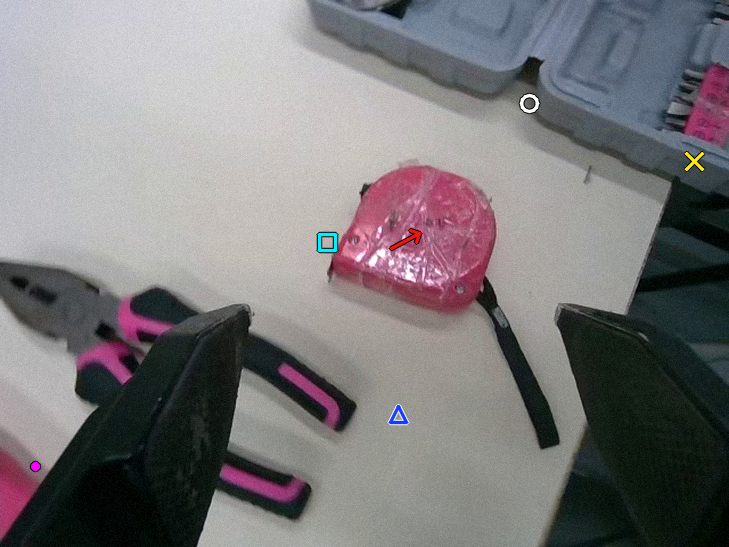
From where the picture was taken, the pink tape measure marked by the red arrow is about one hundred eighty-two millimetres away.
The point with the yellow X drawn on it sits one hundred ninety millimetres from the camera.
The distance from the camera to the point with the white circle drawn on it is two hundred twenty-three millimetres.
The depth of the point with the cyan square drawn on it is two hundred millimetres.
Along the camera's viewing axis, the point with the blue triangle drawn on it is one hundred seventy-four millimetres out.
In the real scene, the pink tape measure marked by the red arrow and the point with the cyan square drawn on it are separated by forty-three millimetres, point to point.
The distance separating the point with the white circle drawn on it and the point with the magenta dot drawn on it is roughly two hundred sixty-three millimetres.
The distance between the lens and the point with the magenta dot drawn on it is one hundred sixty-six millimetres.
